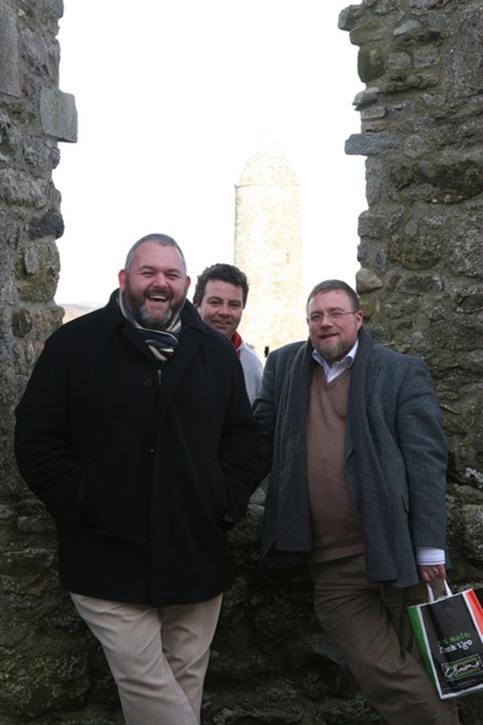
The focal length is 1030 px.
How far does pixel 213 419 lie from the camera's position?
11.3 ft

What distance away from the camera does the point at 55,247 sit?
14.3 feet

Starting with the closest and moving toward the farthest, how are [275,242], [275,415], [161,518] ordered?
[161,518], [275,415], [275,242]

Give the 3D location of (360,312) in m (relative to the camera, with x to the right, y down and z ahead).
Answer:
(0.43, -0.18, 3.74)

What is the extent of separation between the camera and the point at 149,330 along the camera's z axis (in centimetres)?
337

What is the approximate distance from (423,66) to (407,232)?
0.75 metres

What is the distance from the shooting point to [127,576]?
3256 mm

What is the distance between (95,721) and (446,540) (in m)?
1.51

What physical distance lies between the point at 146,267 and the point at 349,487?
3.41 ft

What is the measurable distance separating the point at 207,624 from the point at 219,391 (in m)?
0.79

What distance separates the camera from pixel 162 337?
133 inches

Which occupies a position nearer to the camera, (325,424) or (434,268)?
(325,424)

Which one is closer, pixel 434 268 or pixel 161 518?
pixel 161 518

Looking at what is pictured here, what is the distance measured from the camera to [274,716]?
4102mm

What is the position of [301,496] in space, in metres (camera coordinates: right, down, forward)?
(0.21, 0.47, 3.64)

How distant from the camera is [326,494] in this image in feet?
12.0

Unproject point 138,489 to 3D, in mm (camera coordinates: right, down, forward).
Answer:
(-327, 402, 3266)

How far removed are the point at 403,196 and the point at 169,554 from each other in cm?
221

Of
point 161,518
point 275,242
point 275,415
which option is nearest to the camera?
point 161,518

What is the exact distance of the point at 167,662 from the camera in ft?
11.0

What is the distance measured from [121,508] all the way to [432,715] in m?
1.30

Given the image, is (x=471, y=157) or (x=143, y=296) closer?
(x=143, y=296)

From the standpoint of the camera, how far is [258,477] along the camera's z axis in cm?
382
